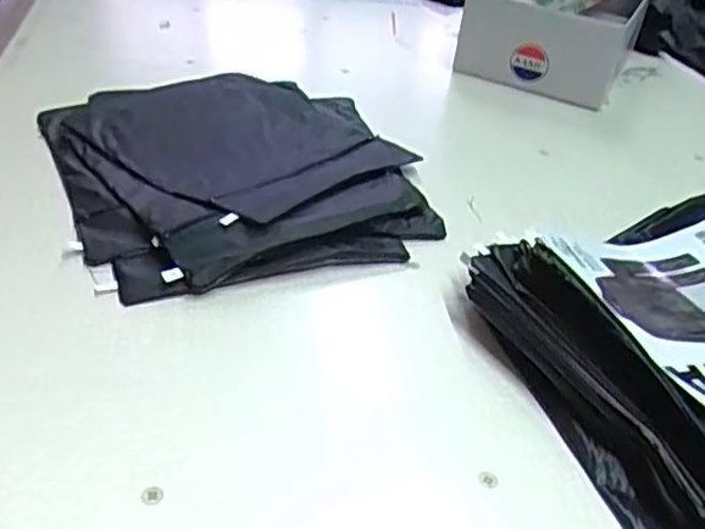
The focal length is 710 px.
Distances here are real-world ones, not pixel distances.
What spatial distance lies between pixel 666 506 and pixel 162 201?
1.627ft

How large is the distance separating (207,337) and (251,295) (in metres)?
0.063

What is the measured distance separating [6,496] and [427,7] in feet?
4.586

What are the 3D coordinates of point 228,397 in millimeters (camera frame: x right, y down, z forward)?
(-88, 95, 506)

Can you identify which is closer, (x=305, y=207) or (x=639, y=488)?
(x=639, y=488)

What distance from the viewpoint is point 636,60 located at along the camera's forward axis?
1252mm

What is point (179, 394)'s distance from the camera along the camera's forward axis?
1.680ft

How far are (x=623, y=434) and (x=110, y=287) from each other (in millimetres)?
416

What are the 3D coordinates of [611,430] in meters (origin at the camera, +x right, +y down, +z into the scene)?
(0.183, 0.118, 0.503)

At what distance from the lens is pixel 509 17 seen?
1131mm

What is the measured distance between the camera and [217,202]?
67.6 centimetres

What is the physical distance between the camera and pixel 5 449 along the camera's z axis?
46.6 centimetres

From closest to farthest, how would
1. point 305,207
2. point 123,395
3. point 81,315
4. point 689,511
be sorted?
point 689,511
point 123,395
point 81,315
point 305,207

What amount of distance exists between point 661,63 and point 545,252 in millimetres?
864

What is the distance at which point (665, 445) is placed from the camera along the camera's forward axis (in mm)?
473

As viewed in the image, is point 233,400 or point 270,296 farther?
point 270,296

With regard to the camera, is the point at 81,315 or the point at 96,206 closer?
the point at 81,315

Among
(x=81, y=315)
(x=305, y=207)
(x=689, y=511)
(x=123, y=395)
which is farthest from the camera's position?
(x=305, y=207)

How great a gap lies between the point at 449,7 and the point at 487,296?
3.829ft

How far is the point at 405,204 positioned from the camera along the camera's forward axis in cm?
72.9

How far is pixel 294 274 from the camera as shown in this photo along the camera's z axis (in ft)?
2.077

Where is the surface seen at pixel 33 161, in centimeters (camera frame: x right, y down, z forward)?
(-32.3, -10.4, 72.0)

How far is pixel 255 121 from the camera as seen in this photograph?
0.875m
